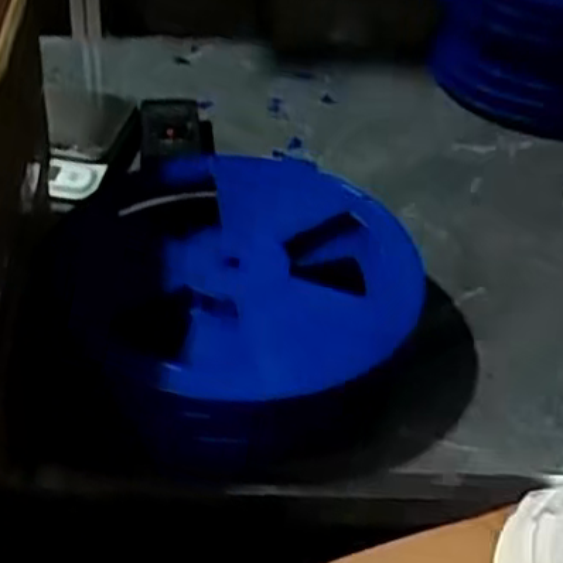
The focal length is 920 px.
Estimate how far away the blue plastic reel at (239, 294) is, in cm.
82.2
